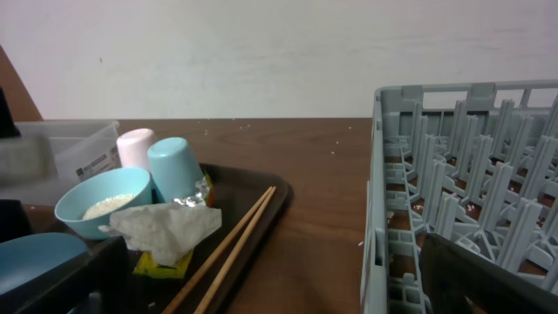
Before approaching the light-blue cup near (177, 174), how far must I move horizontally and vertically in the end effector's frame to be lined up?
13.6 cm to the left, 11.0 cm down
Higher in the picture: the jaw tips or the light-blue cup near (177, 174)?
the light-blue cup near (177, 174)
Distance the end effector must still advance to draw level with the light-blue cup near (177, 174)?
26.5 cm
